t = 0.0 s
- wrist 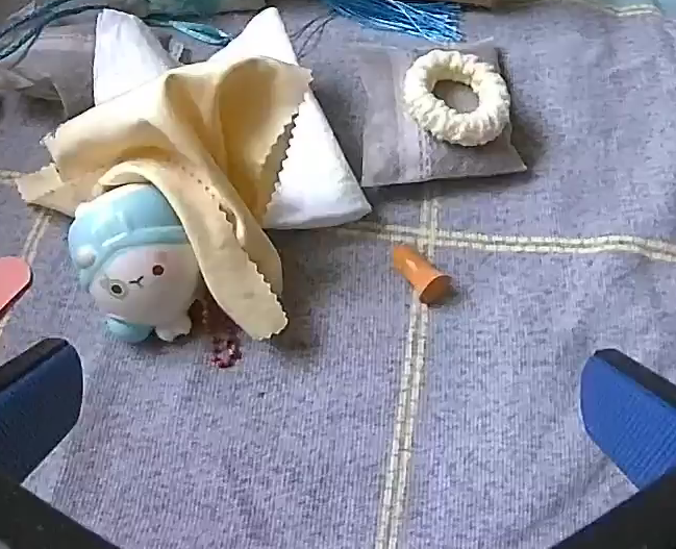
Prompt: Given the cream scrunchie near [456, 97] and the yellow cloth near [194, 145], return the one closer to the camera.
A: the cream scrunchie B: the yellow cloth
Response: B: the yellow cloth

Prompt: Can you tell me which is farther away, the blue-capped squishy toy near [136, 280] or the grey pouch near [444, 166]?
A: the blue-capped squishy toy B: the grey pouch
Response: B: the grey pouch

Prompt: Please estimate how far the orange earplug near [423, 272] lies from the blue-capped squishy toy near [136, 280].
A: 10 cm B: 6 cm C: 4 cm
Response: A: 10 cm

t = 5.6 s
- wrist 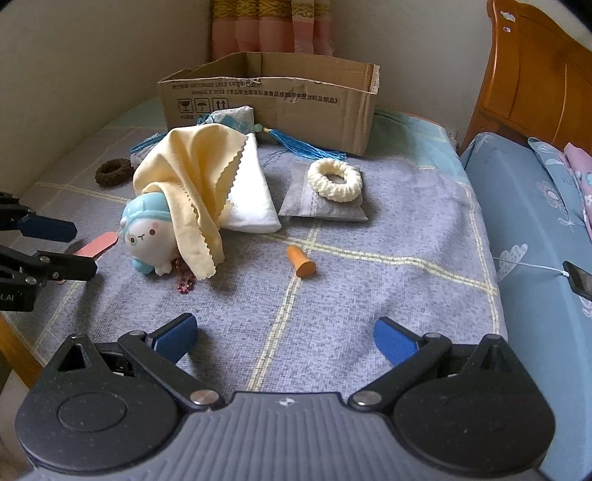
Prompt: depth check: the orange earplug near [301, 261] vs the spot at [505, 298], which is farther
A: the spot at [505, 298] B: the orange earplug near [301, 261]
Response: A: the spot at [505, 298]

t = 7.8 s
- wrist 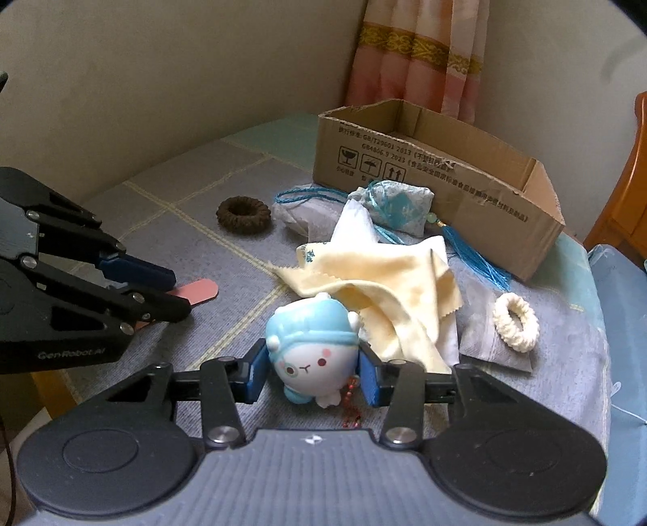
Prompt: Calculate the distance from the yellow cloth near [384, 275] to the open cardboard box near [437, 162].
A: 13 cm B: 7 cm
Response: A: 13 cm

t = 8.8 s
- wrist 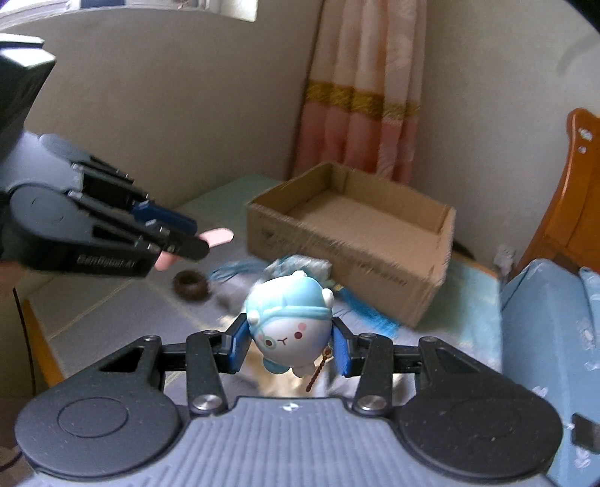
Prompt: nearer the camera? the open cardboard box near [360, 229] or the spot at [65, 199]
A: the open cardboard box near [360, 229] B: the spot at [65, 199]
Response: B: the spot at [65, 199]

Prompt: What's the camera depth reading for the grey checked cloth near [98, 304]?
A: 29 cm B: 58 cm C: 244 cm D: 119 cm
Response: A: 29 cm

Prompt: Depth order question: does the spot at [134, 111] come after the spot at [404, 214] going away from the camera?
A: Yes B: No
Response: B: No

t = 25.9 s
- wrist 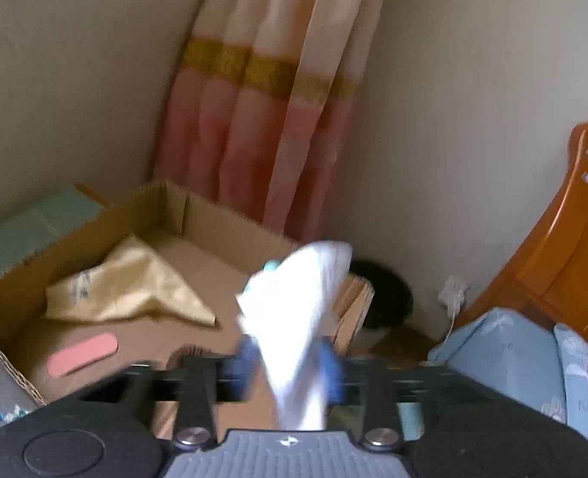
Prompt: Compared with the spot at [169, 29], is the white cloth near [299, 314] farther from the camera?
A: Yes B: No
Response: B: No

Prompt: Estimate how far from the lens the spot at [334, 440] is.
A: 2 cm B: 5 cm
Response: B: 5 cm

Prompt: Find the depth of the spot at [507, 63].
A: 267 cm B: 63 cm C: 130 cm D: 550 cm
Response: B: 63 cm

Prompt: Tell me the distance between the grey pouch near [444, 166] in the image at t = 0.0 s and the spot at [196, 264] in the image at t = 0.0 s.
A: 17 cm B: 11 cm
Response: B: 11 cm

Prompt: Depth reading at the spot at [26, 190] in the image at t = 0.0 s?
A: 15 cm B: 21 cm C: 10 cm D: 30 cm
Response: D: 30 cm

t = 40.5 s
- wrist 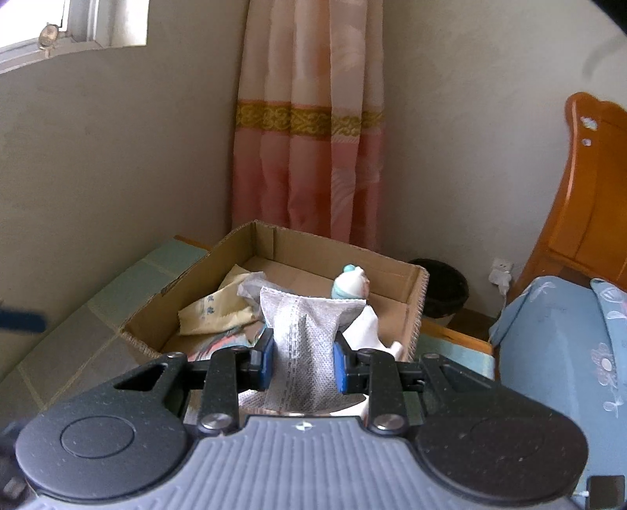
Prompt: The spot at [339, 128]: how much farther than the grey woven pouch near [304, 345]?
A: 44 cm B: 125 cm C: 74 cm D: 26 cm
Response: A: 44 cm

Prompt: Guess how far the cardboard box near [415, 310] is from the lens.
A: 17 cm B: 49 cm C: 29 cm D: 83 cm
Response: C: 29 cm

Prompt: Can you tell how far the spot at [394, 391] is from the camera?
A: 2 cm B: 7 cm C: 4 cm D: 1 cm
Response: B: 7 cm

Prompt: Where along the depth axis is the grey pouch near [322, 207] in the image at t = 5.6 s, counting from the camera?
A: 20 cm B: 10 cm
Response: A: 20 cm

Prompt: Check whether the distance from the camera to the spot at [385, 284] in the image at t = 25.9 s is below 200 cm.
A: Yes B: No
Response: A: Yes

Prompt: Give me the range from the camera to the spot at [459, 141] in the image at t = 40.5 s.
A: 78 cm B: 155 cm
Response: A: 78 cm

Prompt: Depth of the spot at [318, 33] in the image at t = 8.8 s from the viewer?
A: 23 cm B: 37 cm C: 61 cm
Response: C: 61 cm

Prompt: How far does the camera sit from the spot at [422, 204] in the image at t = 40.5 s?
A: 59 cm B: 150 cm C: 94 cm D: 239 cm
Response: C: 94 cm

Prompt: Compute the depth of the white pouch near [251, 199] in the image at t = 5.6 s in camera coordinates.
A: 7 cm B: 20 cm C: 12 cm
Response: B: 20 cm

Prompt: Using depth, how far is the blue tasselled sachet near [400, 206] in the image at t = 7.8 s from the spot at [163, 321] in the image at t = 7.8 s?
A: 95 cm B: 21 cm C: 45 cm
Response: B: 21 cm

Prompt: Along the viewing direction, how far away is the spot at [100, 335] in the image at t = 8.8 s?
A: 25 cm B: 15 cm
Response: A: 25 cm

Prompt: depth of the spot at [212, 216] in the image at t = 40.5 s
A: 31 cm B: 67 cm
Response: B: 67 cm

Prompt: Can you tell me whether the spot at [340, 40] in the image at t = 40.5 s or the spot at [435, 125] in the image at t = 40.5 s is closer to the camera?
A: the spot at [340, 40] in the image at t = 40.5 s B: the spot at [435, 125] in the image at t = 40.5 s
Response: A: the spot at [340, 40] in the image at t = 40.5 s

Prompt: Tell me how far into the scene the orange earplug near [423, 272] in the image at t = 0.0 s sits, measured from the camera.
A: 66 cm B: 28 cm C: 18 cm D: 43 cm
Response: B: 28 cm

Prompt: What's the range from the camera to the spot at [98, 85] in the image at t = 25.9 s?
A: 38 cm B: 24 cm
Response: A: 38 cm

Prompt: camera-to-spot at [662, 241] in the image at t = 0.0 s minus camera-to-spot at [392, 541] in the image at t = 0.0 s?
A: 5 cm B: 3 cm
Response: A: 5 cm

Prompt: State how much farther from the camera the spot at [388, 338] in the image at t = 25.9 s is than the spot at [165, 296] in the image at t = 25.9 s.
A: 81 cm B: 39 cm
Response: A: 81 cm

